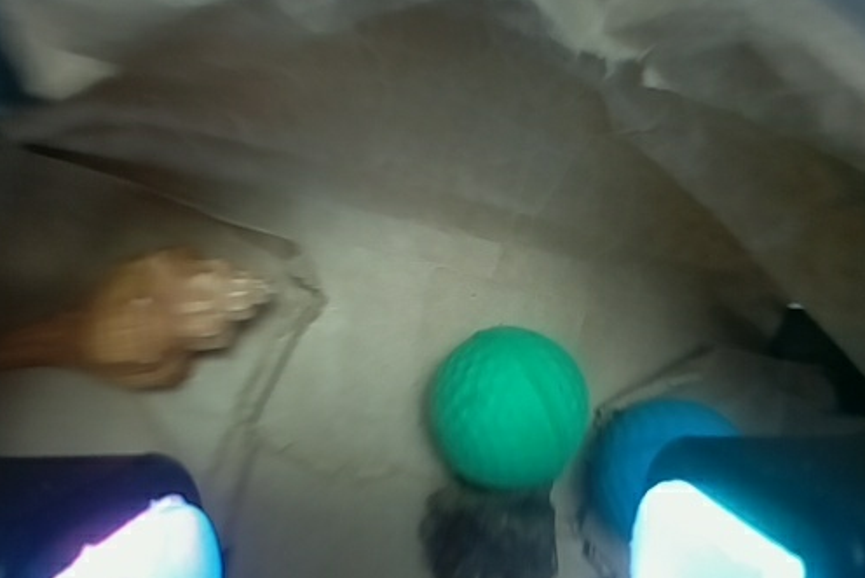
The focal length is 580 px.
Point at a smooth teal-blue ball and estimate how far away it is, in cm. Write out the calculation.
Pixel: (640, 430)
Edges: (591, 504), (696, 404)
Size in the image = √((696 - 591)² + (504 - 404)²) = 145 px
True size ≈ 4.1 cm
Distance from the camera = focal length × true size / size in the image = 580 × 4.1 / 145 = 16.4 cm
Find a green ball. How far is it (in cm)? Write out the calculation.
Pixel: (510, 400)
Edges: (510, 327), (510, 488)
Size in the image = 488 - 327 = 161 px
True size ≈ 4.1 cm
Distance from the camera = focal length × true size / size in the image = 580 × 4.1 / 161 = 14.8 cm
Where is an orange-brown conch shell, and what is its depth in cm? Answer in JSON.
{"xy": [171, 304], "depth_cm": 13.4}
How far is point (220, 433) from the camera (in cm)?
15.5
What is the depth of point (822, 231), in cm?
11.1
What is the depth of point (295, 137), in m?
0.15
